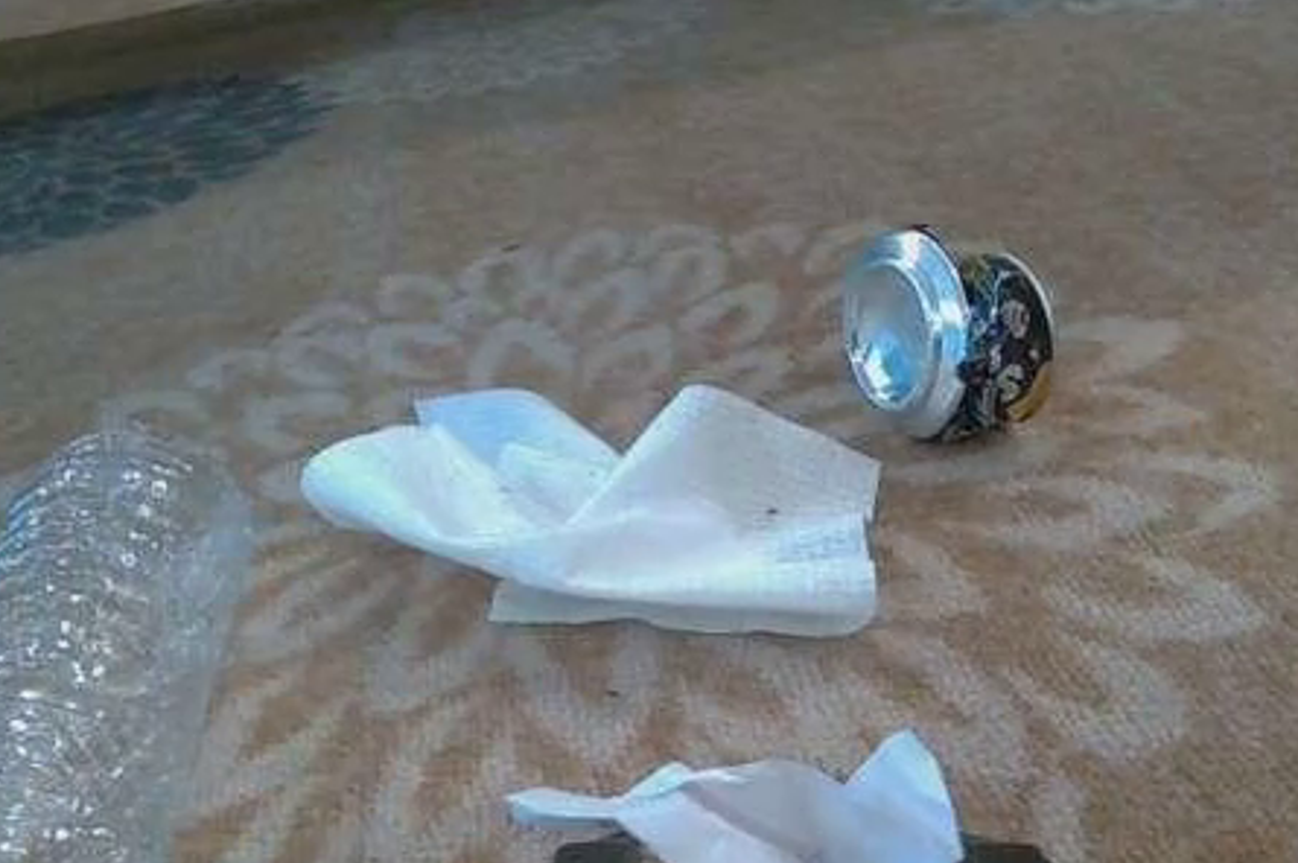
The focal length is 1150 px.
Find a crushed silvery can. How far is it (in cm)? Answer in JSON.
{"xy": [949, 348], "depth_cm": 34.3}
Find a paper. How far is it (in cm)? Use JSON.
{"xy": [724, 526], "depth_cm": 33.1}
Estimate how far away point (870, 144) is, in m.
0.603
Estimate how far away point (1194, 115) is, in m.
0.577
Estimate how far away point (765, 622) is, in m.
0.314
